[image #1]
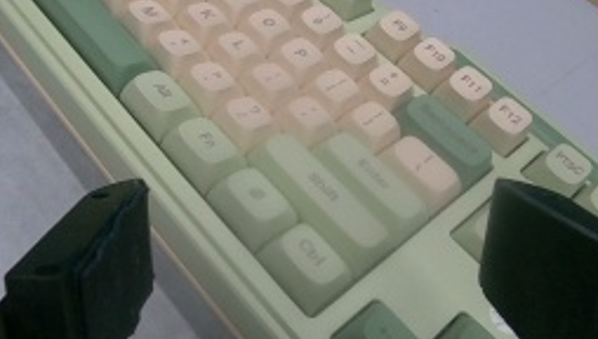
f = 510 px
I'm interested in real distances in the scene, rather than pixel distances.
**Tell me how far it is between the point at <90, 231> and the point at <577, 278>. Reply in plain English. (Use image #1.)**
Somewhere around 7.3 cm.

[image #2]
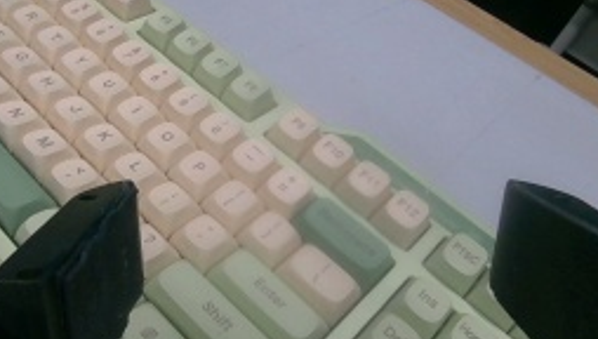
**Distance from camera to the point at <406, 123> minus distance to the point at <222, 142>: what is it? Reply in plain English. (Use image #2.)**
The gap is 10.4 cm.

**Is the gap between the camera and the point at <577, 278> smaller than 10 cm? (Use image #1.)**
yep

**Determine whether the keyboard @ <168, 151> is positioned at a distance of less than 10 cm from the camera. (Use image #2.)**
nope

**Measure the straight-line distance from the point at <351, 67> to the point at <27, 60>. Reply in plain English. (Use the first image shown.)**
My estimate is 11.7 cm.

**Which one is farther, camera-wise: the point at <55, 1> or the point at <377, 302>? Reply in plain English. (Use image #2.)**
Probably the point at <55, 1>.

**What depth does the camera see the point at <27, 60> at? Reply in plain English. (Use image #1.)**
About 17.9 cm.

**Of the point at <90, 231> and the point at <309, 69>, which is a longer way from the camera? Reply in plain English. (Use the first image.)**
The point at <309, 69>, I'd say.

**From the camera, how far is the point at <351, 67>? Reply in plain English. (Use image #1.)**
Depth: 19.5 cm.

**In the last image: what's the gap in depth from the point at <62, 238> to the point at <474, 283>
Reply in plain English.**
It's 11.8 cm farther away.

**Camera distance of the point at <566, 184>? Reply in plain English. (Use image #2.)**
Around 30.7 cm.

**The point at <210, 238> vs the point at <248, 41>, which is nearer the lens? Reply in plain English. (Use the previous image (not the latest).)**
The point at <210, 238> is nearer.

